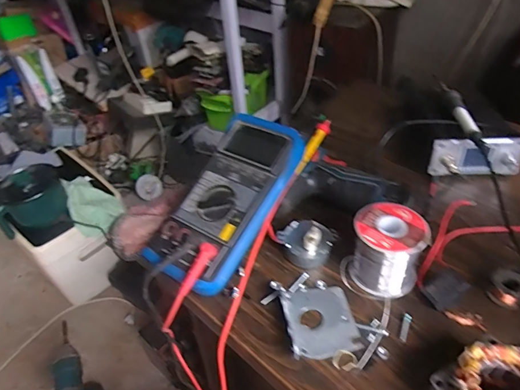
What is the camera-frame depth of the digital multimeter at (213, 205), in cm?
42.4
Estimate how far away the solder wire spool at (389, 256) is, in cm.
39.3
